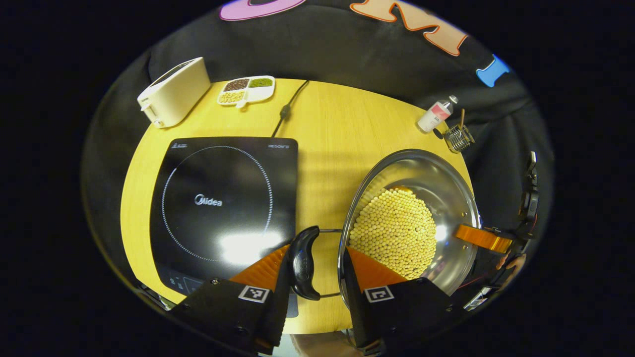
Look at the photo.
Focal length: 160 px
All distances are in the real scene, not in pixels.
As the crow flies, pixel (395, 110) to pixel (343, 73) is 21.7 centimeters.
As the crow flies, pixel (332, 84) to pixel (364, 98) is 11.8 centimeters.
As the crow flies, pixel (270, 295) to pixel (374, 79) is 58.1 centimeters.
